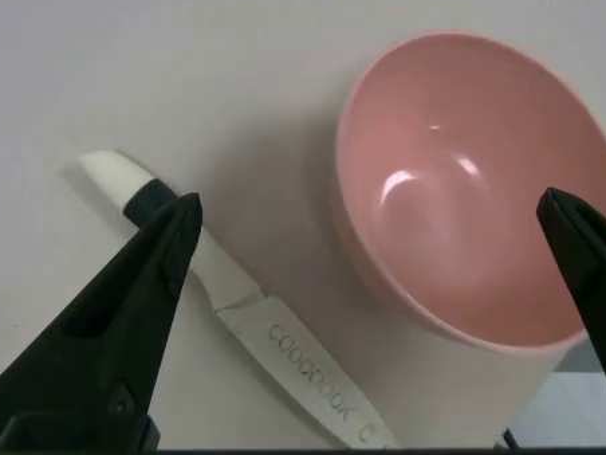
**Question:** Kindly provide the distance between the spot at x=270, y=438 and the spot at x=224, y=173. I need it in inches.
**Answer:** About 5.4 in.

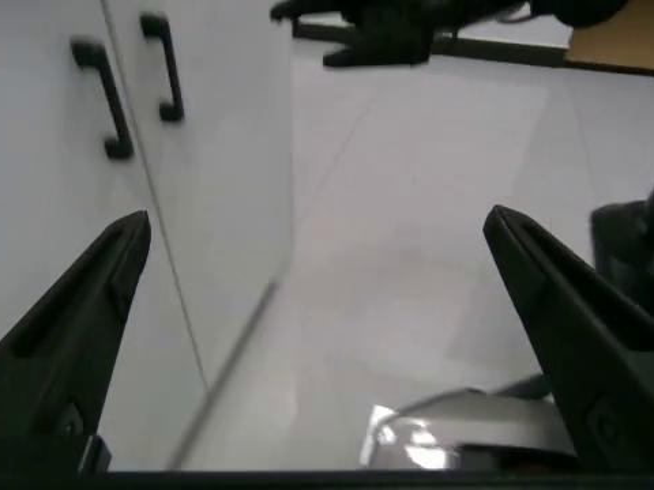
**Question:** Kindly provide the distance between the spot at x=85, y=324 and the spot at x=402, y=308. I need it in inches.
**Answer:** About 38.2 in.

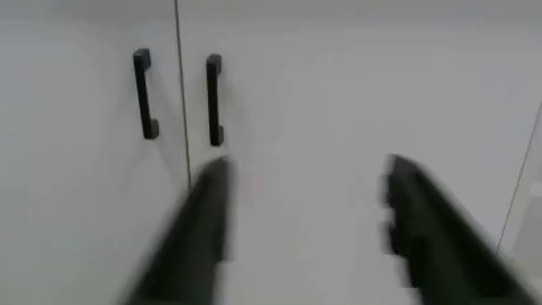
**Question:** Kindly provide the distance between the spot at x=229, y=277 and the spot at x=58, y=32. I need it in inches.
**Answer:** About 14.1 in.

